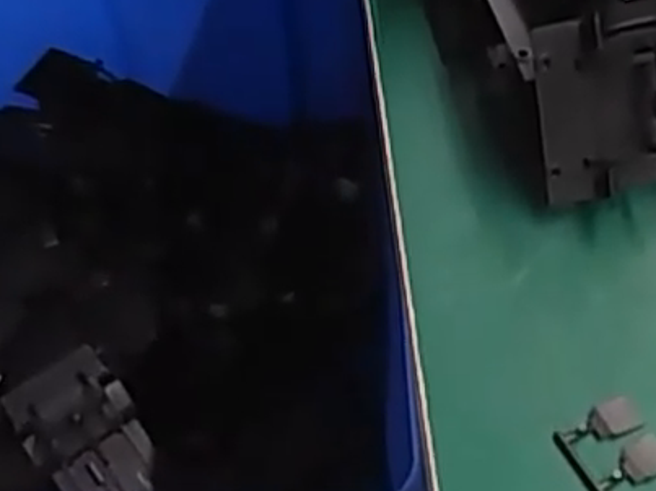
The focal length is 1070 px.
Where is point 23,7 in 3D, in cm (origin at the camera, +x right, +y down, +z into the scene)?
(-24.0, -18.8, 85.4)

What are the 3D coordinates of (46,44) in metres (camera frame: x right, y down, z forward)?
(-0.228, -0.163, 0.875)

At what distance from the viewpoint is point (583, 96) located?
408 millimetres

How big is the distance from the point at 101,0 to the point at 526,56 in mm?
507

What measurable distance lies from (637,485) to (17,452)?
0.532m

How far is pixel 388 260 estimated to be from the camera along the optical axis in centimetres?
80.6

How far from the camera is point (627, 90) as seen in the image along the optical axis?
405mm

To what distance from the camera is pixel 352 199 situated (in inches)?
32.99

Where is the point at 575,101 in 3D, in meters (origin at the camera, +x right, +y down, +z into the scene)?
(0.096, -0.056, 0.410)

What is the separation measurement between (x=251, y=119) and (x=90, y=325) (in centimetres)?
22.2

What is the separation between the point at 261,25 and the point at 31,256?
0.258 meters

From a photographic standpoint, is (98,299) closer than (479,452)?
No

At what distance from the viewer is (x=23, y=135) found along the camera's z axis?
896mm

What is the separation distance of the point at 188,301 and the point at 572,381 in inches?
18.76

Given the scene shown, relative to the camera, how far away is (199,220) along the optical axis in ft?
2.807

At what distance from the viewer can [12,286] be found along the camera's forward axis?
82.1 centimetres

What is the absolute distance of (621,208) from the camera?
1.424 ft

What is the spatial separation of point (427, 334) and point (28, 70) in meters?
0.581

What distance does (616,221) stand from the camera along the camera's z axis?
0.432 m
